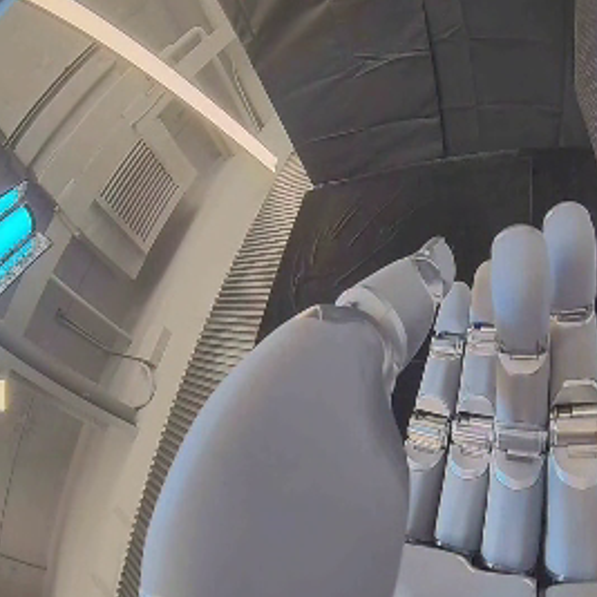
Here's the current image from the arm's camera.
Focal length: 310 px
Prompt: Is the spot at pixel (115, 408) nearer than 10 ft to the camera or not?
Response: Yep.

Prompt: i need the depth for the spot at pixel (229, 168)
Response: 7.8 ft.

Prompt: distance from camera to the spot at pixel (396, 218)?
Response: 3.8 ft.

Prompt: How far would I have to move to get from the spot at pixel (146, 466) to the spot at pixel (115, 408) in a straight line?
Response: 1.2 ft.

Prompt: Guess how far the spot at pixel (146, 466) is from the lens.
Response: 4.4 ft.

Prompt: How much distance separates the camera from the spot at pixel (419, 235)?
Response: 3.4 ft.

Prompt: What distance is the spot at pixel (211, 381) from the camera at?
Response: 4.3 ft.

